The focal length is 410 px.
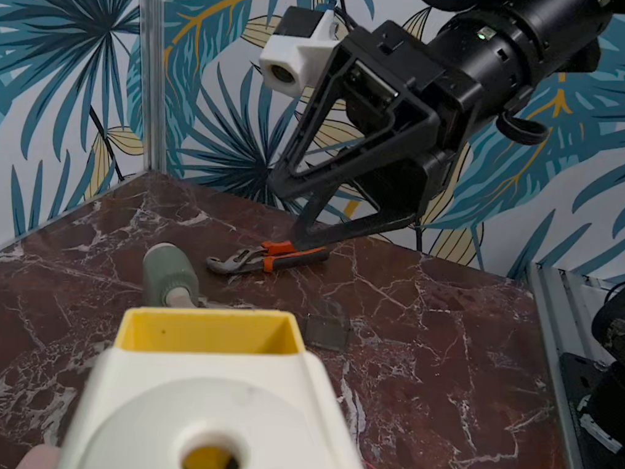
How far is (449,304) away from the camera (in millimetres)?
642

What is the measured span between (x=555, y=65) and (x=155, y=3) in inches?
28.69

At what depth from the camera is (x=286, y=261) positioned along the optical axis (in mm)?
624

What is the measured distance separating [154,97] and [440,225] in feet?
1.980

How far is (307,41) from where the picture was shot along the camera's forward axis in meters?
0.279

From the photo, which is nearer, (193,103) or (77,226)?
(77,226)

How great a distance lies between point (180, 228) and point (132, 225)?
0.272 ft

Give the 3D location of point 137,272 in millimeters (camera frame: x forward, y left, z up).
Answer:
(550, 250, -51)

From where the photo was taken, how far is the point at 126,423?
6.1 cm

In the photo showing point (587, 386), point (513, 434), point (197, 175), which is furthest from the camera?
point (197, 175)

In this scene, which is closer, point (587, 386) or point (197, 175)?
point (587, 386)

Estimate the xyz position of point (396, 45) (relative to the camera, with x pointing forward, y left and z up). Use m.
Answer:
(0.230, -0.040, 0.092)

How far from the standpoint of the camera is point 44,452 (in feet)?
0.821

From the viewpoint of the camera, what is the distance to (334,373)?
0.486m

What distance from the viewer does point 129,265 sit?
0.560 metres

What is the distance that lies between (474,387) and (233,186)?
1.838 feet

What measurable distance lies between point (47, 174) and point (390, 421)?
613 millimetres

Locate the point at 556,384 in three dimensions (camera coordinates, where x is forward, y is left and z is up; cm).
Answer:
(55.4, -25.9, -15.5)

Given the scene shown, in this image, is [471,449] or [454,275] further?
[454,275]

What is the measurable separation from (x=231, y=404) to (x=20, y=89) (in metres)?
0.672

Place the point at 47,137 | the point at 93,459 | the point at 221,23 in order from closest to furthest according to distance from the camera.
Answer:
the point at 93,459, the point at 47,137, the point at 221,23

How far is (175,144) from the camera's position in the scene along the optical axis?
880 millimetres

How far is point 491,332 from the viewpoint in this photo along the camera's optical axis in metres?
0.608
